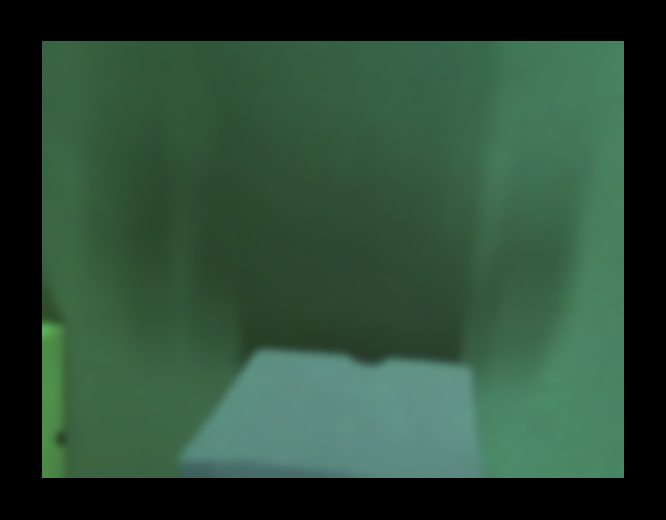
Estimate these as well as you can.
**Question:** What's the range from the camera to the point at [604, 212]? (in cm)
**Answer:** I'd estimate 16.4 centimetres.

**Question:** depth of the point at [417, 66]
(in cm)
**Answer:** The camera is 16.8 centimetres from the point at [417, 66].

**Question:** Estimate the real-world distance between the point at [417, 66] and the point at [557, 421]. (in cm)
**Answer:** Approximately 11.2 centimetres.

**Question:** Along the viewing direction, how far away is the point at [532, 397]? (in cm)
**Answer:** Maybe 17.6 centimetres.

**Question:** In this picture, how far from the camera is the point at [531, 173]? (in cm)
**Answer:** 16.6 centimetres.

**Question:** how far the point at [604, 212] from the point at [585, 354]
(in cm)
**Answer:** I'd say 4.2 centimetres.

